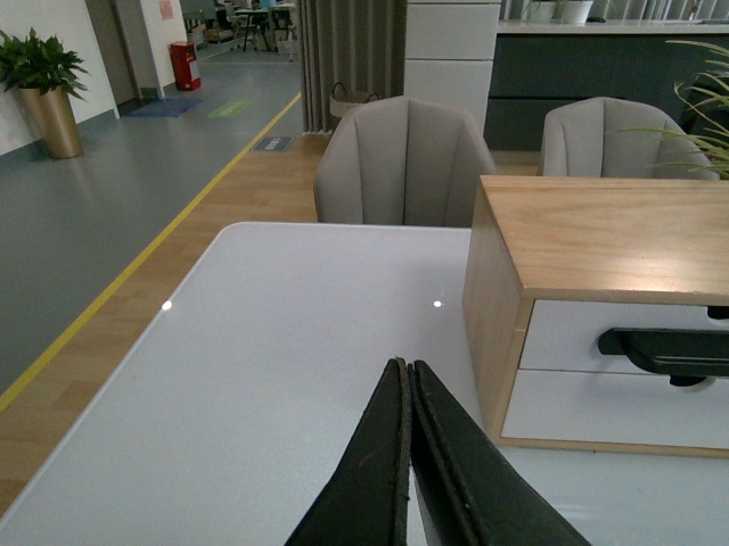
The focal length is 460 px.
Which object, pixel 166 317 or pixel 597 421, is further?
pixel 166 317

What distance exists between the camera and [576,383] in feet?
1.40

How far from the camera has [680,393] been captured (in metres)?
0.42

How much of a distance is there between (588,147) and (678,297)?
0.96 meters

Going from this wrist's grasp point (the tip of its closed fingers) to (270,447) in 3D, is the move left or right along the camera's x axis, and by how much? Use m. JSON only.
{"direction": "left", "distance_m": 0.112}

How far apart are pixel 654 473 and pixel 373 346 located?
35.2 cm

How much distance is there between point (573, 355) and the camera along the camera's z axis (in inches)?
16.05

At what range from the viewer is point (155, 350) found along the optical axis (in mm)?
629

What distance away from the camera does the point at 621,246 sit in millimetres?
433

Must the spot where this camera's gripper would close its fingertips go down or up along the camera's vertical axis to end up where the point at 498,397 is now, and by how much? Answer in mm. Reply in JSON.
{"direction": "down", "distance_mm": 94}

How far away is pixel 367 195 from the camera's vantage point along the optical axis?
3.525ft

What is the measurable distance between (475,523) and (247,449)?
0.48 m

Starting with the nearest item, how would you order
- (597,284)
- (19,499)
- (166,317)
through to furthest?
(597,284) → (19,499) → (166,317)

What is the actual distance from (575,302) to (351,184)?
2.403 feet

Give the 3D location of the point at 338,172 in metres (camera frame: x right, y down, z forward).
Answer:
(-0.057, -0.240, 1.016)

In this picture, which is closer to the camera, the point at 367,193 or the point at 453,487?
the point at 453,487

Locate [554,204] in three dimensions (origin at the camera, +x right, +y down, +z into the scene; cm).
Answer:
(21.7, -8.6, 51.9)

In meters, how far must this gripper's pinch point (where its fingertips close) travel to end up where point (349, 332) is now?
0.57

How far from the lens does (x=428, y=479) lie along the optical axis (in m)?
0.08

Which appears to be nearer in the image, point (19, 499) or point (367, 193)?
point (19, 499)

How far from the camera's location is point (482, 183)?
0.57 meters

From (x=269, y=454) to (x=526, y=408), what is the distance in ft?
0.90

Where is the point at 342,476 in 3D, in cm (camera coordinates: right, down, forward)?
(-0.3, 2.8, 6.6)

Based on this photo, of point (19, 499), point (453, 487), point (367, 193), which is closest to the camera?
point (453, 487)

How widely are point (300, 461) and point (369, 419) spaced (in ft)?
1.46

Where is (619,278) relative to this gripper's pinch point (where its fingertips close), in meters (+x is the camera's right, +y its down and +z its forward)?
(0.209, -0.023, 0.284)

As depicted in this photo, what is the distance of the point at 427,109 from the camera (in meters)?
1.01
